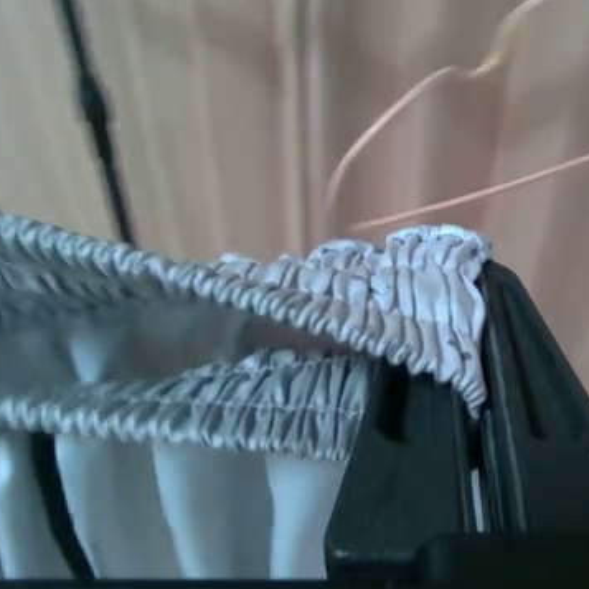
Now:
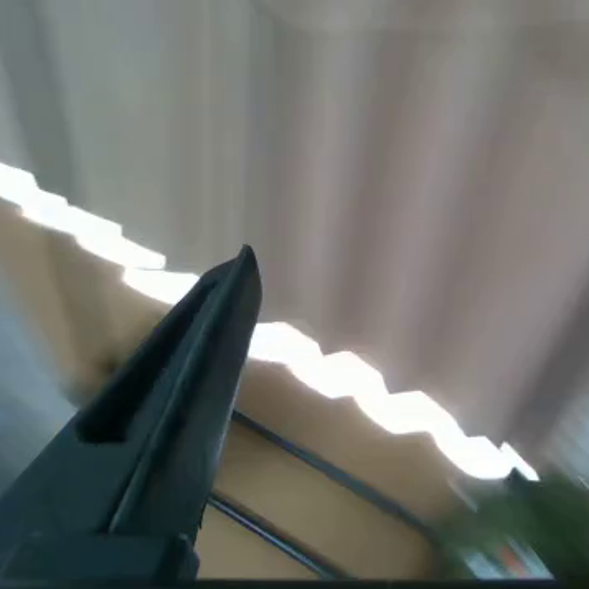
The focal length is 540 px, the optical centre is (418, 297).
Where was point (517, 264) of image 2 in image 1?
out of view
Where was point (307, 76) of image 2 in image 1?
[361, 198]
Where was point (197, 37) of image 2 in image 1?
[254, 171]
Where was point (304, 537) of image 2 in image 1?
out of view
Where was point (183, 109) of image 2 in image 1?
[245, 235]
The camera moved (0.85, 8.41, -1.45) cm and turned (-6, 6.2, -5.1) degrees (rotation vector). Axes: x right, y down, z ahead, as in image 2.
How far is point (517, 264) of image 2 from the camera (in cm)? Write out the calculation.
In image 1: out of view, so can't triangulate
Estimated depth ~ 84.6 cm
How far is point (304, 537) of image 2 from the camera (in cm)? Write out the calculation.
In image 1: out of view, so can't triangulate
Estimated depth ~ 89.9 cm
